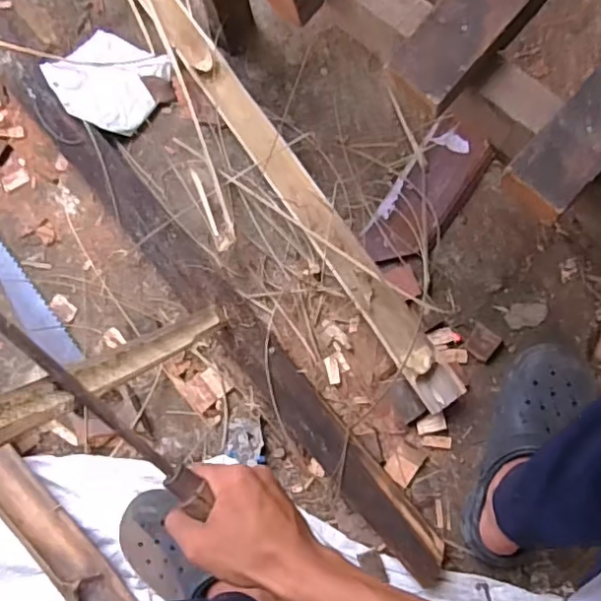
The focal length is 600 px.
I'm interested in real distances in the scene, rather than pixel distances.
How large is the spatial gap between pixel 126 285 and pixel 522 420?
56.0cm

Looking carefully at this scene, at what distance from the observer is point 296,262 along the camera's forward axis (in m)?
0.840

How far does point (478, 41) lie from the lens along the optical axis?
537 millimetres

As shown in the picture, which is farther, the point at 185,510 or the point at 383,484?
the point at 383,484

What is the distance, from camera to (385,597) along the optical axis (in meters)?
0.359

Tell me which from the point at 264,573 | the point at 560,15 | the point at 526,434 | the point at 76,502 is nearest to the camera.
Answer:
the point at 264,573

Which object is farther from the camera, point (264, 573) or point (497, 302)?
point (497, 302)

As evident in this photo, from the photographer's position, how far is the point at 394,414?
2.583 feet

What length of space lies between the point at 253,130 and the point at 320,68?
0.133m

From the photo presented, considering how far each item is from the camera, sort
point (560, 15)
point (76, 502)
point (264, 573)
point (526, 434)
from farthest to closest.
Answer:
point (560, 15), point (76, 502), point (526, 434), point (264, 573)

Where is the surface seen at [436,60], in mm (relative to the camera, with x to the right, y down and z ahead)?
(113, -192, 537)

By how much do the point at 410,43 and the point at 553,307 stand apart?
16.22 inches

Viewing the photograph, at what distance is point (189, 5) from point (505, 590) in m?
0.924

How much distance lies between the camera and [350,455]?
0.738 meters

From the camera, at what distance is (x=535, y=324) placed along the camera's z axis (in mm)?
791

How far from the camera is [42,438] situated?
0.830m

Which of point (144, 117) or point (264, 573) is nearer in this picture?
point (264, 573)

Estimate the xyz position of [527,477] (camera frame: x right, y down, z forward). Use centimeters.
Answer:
(22.4, 17.8, 57.5)

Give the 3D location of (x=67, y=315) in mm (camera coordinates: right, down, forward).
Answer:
(-334, 29, 862)

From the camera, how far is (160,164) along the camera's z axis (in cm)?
89.8

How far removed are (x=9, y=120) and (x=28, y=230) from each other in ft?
0.558

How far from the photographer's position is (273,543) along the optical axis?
15.18 inches

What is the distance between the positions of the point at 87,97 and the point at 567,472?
30.93 inches
